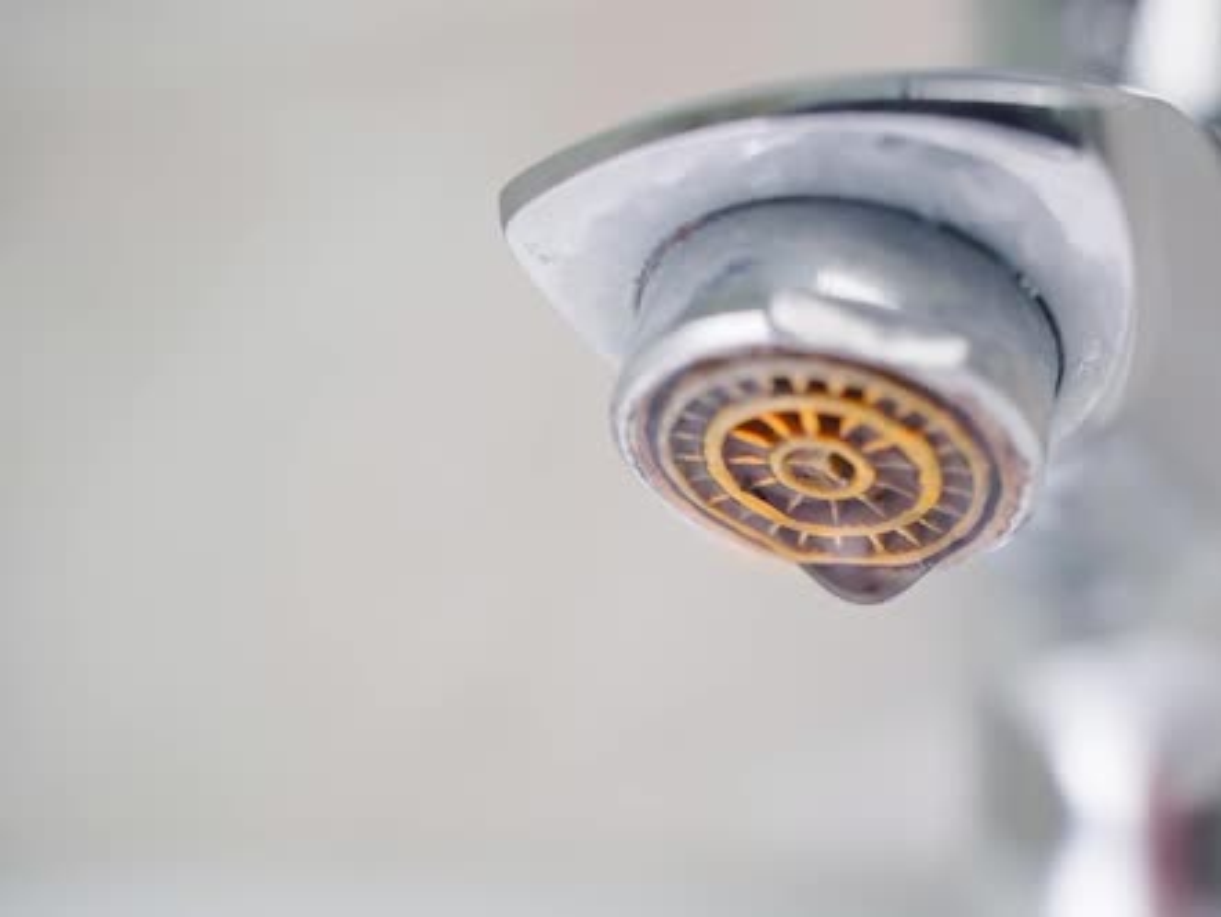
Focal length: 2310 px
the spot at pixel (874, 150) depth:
0.128 meters.
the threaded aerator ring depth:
0.131 meters.
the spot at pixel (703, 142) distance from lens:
0.128 meters.
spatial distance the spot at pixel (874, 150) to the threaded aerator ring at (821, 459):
0.018 meters.
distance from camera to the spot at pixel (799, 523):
0.138 meters.
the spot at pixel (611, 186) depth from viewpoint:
0.133 meters.
